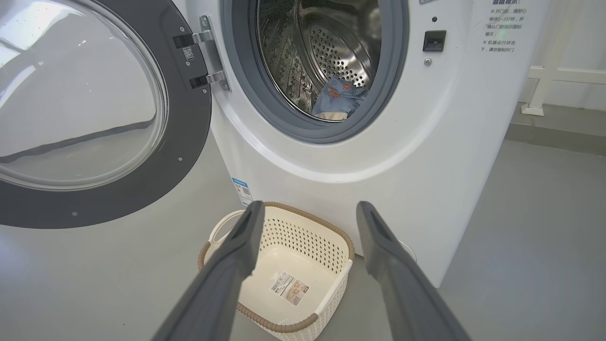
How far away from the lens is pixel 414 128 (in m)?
0.319

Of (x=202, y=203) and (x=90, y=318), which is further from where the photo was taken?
(x=202, y=203)

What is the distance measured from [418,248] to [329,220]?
186mm

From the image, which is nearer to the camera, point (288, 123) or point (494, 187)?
point (288, 123)

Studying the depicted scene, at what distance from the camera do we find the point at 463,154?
287 millimetres

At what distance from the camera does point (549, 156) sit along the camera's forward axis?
0.765 metres

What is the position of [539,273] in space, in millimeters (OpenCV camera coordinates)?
(496, 223, 459)

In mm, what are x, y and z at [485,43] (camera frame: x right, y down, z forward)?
(179, -120, 219)

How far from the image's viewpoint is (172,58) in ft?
1.320

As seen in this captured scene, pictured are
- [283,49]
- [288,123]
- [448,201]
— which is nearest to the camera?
[448,201]

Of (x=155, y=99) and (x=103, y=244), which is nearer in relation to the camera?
(x=155, y=99)

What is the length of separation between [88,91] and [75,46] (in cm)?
6.2

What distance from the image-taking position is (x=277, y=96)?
0.505m

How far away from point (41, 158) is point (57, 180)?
1.64 inches

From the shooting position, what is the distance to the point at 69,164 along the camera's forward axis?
35.9 cm

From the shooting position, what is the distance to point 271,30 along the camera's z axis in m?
0.582

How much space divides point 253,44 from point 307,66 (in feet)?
0.800

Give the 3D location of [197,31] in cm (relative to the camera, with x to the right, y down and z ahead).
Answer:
(-19.6, -25.5, 43.2)

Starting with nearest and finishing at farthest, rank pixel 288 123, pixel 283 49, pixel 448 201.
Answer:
pixel 448 201, pixel 288 123, pixel 283 49

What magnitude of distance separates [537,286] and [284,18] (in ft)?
2.727

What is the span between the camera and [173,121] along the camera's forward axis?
1.433 ft

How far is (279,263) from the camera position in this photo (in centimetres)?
56.7

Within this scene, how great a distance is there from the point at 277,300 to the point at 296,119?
1.262ft
